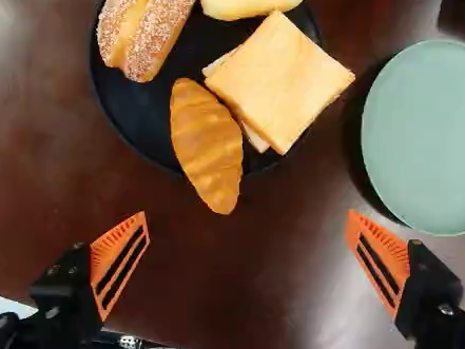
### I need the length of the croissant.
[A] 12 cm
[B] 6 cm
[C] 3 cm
A

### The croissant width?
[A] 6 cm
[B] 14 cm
A

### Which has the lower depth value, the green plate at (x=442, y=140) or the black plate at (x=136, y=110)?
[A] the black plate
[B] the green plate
A

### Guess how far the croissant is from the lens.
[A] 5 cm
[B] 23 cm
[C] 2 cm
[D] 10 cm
B

